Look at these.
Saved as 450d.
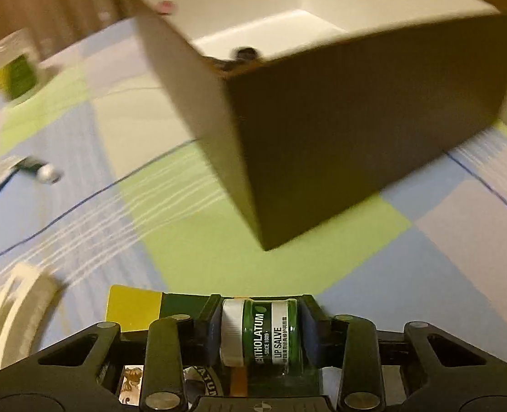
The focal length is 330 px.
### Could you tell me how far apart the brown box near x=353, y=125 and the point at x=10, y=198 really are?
0.321 m

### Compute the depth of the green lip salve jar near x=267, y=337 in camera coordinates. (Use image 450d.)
0.117 m

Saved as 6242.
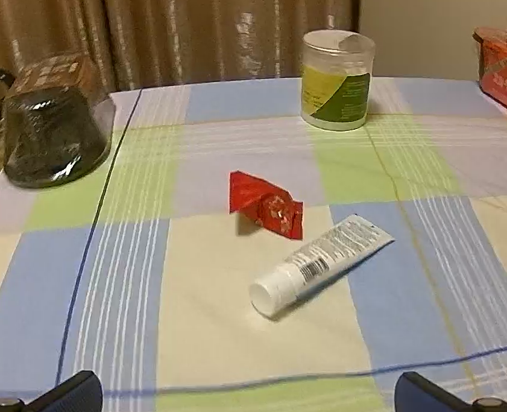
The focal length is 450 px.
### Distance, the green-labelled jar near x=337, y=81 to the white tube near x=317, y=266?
0.238 m

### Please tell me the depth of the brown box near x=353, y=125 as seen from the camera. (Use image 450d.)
0.159 m

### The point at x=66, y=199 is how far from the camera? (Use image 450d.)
0.264 m

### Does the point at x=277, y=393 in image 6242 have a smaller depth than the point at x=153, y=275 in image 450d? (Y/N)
N

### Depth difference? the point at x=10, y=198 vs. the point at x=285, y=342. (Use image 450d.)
0.166 m

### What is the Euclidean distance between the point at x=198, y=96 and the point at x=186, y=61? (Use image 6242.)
0.959 m

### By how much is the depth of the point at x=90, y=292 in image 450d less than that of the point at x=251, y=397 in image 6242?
0.061 m

